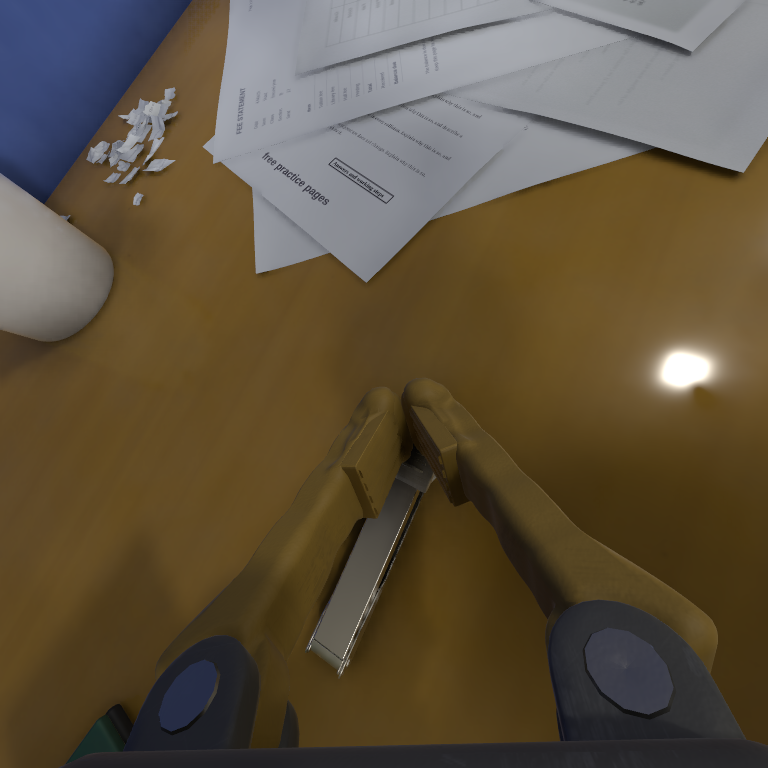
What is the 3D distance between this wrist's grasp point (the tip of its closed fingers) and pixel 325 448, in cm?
5.7

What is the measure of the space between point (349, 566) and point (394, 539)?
21 mm

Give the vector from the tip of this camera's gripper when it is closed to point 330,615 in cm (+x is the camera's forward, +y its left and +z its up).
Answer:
(-0.1, 3.0, -7.8)

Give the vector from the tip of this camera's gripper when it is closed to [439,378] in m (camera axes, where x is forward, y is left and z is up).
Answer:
(0.033, -0.018, 0.014)

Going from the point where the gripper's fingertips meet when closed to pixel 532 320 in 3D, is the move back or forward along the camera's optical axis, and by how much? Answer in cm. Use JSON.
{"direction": "forward", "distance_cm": 3.0}

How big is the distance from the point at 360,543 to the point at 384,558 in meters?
0.011

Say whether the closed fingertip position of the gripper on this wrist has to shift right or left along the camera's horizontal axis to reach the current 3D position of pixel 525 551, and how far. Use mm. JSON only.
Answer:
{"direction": "right", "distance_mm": 18}

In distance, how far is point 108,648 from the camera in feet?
0.556

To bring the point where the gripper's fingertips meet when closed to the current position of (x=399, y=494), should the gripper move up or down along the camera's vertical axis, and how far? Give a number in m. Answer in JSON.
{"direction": "down", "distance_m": 0.033}

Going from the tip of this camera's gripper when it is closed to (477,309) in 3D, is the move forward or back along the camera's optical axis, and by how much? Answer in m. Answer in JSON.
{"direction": "forward", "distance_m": 0.038}

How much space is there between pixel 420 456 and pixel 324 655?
0.274 feet

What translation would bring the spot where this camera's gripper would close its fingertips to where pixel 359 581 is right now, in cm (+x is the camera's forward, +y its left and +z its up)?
(-0.1, 1.9, -6.5)

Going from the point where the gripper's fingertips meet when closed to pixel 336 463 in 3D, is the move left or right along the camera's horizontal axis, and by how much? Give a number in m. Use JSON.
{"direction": "left", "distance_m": 0.023}

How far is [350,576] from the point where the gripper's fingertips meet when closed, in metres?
0.068

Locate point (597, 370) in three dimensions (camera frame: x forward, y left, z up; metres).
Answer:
(0.152, -0.094, 0.006)

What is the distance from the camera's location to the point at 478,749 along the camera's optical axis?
3.5 centimetres

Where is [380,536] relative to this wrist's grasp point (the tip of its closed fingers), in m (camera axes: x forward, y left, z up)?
(0.001, 0.011, -0.049)

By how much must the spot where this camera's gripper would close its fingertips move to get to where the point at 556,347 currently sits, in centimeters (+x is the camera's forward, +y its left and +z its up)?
(2.4, -7.0, 2.8)

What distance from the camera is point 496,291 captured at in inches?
6.84

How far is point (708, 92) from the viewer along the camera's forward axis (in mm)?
176
